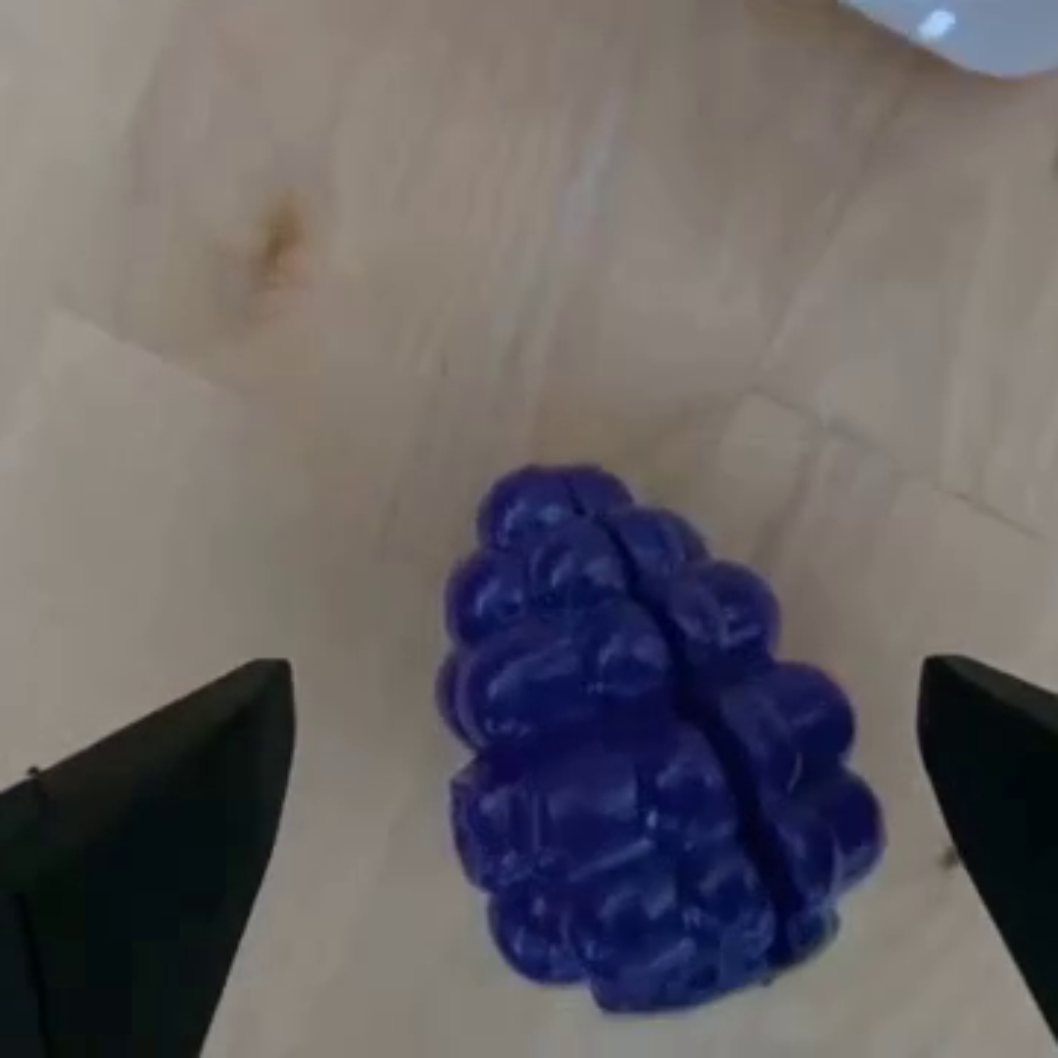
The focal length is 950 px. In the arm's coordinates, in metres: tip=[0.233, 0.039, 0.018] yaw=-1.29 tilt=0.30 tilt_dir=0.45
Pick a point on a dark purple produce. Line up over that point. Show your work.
Dark purple produce: at (653, 739)
Spot straight below the gripper: (604, 694)
Offset right in the picture ≈ 0.004 m
Offset up in the picture ≈ -0.001 m
Picture right, in the arm's axes = (cos(yaw), sin(yaw)) = (cos(-1.29), sin(-1.29)) = (0.277, -0.961)
Picture up, in the arm's axes = (-sin(yaw), cos(yaw)) = (0.961, 0.277)
Move = offset right × picture right + offset up × picture up = 0.004 × (0.277, -0.961) + (-0.001) × (0.961, 0.277) = (0.000, -0.004) m
Target = tip + move = (0.233, 0.039) + (0.000, -0.004) = (0.233, 0.035) m
Length of the move = √(0.000² + (-0.004)²) = 0.004 m
Lined up before moving (within 0.02 m)? 0.004 < 0.02, so yes
